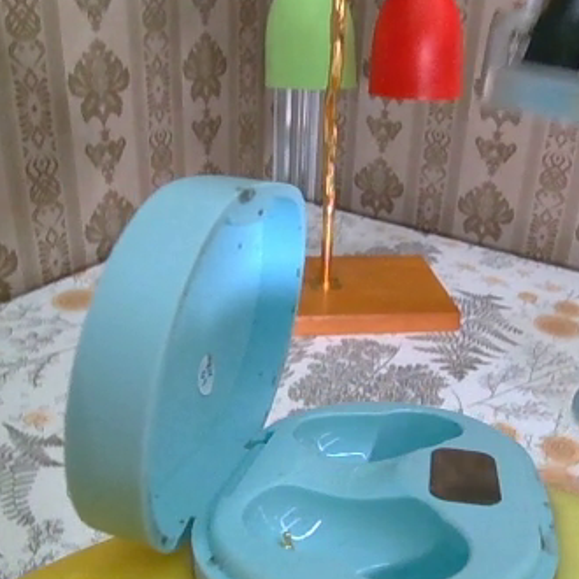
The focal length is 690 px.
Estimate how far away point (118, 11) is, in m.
0.602
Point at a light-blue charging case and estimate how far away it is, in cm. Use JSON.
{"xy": [371, 539], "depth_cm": 7.6}
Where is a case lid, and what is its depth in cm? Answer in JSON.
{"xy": [192, 399], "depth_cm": 7.7}
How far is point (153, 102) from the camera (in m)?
0.669
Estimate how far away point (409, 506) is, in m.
0.076
